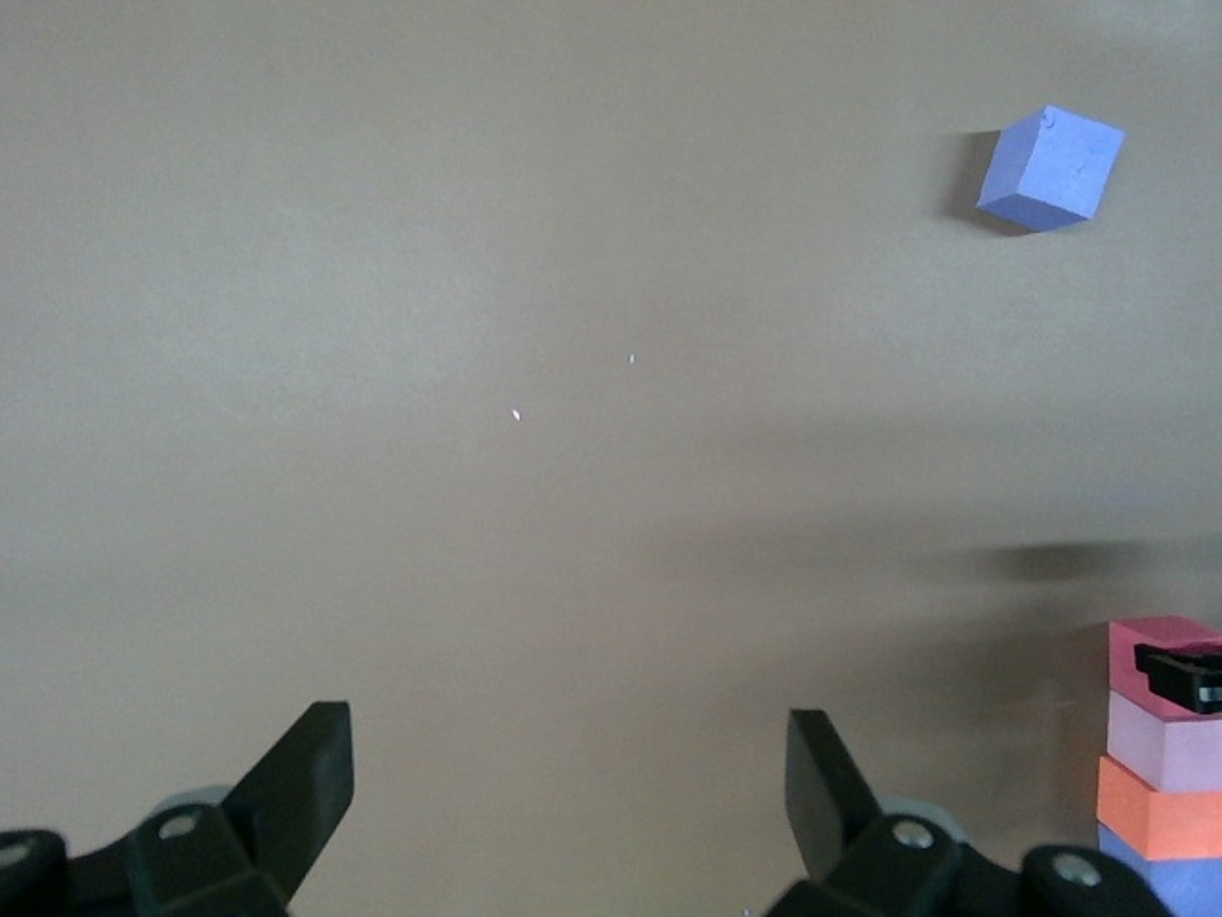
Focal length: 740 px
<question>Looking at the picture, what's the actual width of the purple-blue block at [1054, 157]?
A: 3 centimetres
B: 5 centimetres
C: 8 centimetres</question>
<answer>C</answer>
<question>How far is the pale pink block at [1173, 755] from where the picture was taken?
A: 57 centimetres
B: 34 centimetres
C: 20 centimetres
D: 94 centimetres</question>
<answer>A</answer>
